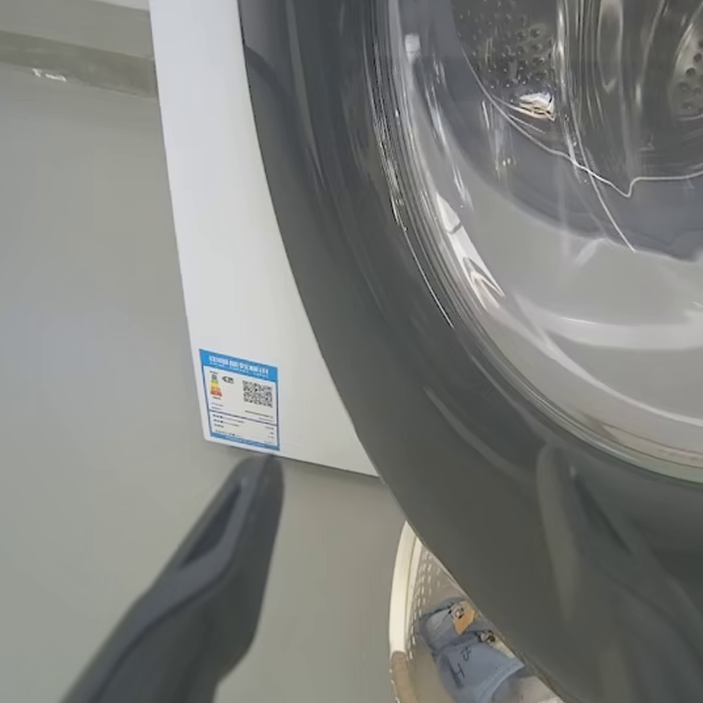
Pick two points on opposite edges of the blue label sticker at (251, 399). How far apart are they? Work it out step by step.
Actual span ≈ 6.2 cm
Opposite edges: (205, 401), (277, 398)
Span in pixels = √((277 − 205)² + (401 − 398)²) = 72 px
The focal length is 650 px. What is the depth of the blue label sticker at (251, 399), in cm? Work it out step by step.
Depth = focal length × actual span / span in pixels = 650 × 6.2 / 72 = 56.0 cm
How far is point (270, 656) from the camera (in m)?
0.47
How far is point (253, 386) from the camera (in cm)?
51.9
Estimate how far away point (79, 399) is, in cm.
61.1
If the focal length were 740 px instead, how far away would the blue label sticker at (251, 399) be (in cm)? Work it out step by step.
Depth = focal length × actual span / span in pixels = 740 × 6.2 / 72 = 63.7 cm
